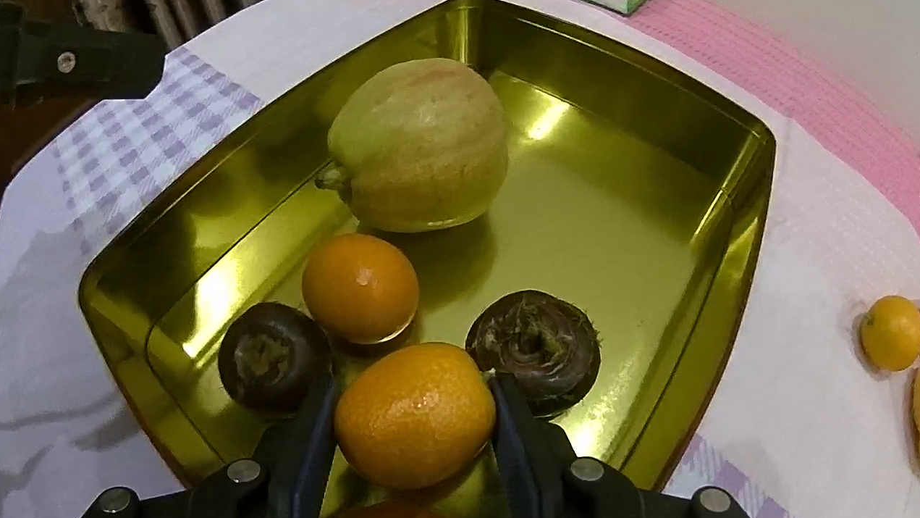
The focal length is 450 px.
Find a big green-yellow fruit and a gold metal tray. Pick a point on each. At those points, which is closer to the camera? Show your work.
Big green-yellow fruit: pixel (417, 144), depth ≈ 13.2 cm
Gold metal tray: pixel (630, 206), depth ≈ 17.9 cm
Comparison: 13.2 < 17.9
Closer: big green-yellow fruit
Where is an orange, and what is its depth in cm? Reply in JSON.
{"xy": [417, 415], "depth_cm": 9.5}
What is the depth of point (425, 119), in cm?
13.1
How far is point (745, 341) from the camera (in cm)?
14.2
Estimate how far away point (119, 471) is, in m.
0.13
